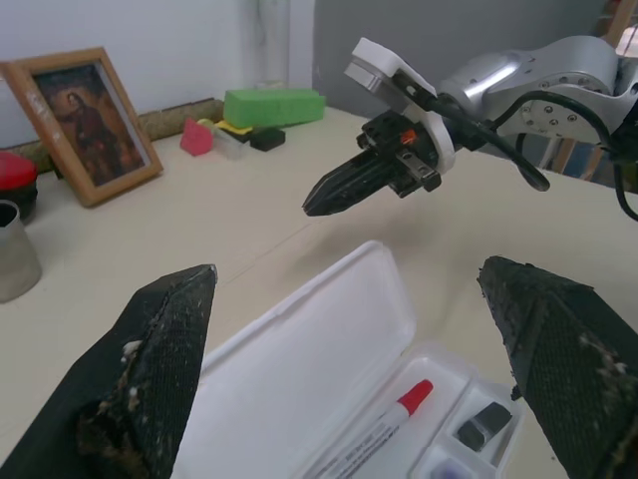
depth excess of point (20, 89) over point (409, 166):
15.3 cm
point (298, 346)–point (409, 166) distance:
16.2 cm
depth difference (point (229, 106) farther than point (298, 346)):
47.5 cm
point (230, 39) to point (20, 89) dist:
46.3 cm
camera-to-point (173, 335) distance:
7.2 cm
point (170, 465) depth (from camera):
6.9 cm
